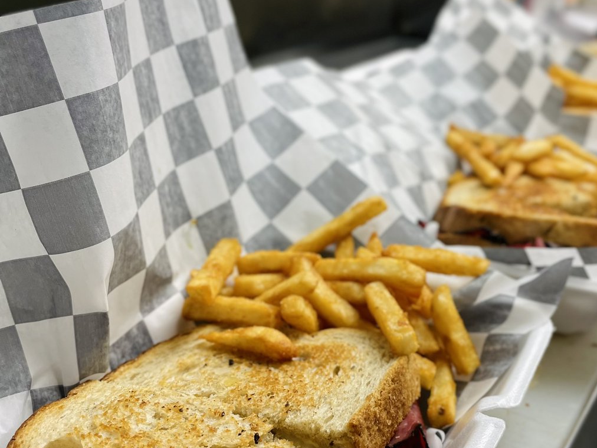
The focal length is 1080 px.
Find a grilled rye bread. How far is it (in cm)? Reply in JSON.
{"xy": [527, 213], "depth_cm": 69.0}
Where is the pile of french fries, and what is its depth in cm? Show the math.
Pixel: (340, 299)
Edge pixels: (193, 275), (463, 322)
Size in pixels = sqrt((463 - 193)^2 + (322 - 275)^2) = 274 px
Actual size ≈ 13.4 cm
Distance from the camera = focal length * actual size / size in pixels = 1080 * 13.4 / 274 = 52.8 cm
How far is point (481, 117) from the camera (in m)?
0.853
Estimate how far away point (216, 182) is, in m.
0.581
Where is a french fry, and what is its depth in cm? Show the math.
Pixel: (374, 272)
Edge pixels: (315, 265), (424, 278)
Size in pixels = sqrt((424 - 315)^2 + (278 - 265)^2) = 110 px
Actual size ≈ 5.3 cm
Distance from the camera = focal length * actual size / size in pixels = 1080 * 5.3 / 110 = 52.0 cm
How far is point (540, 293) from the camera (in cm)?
53.9
